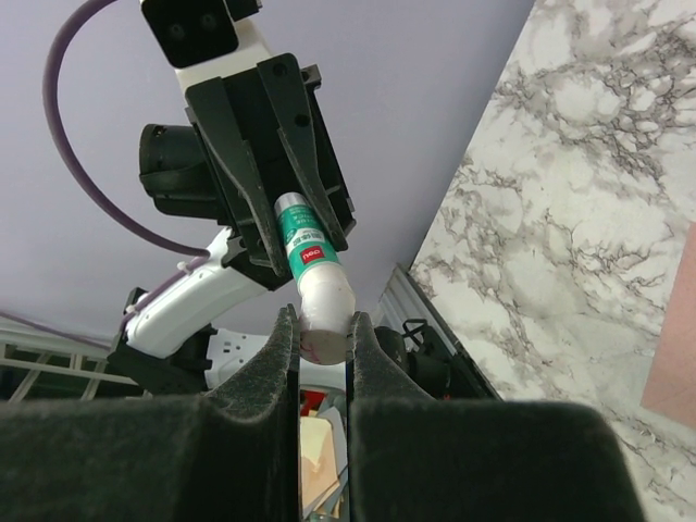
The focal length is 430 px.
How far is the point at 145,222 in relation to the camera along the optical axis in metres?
0.704

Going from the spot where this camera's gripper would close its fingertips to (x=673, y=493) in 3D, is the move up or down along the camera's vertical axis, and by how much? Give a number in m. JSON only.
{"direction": "down", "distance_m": 0.158}

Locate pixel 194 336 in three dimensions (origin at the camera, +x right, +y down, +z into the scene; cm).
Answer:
(-19.1, 8.8, 51.5)

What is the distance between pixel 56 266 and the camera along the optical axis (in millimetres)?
709

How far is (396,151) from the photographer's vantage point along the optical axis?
0.758 meters

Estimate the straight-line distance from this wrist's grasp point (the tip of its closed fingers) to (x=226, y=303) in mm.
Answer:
304

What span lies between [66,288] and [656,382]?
33.04 inches

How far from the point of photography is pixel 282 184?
20.8 cm

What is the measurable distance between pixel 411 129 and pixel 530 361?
0.443m

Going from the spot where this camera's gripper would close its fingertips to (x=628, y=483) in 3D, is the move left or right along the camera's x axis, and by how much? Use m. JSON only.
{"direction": "right", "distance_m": 0.025}

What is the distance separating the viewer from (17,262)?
2.272 ft

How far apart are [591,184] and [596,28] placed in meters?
0.209

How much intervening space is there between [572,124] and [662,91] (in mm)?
107

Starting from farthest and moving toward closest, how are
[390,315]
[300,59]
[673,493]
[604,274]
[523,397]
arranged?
[390,315]
[300,59]
[523,397]
[604,274]
[673,493]

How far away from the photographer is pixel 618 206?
0.432 metres

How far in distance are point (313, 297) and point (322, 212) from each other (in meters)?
0.056

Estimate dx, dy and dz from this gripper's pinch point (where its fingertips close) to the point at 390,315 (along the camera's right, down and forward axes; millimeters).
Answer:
(83, 82, 685)

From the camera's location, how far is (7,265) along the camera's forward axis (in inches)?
27.21

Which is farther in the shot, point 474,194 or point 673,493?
point 474,194

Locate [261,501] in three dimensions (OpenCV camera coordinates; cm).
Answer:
(-1.3, 3.4, 6.0)

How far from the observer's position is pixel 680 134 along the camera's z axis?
0.390 meters

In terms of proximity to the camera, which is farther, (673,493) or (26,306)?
(26,306)

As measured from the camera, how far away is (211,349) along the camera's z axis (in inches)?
20.57

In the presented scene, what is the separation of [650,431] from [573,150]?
0.316 m

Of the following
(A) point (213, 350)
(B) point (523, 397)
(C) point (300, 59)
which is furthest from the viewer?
(C) point (300, 59)

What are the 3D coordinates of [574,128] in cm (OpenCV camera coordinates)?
(27.1, -16.4, 51.2)

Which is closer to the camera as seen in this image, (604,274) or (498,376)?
(604,274)
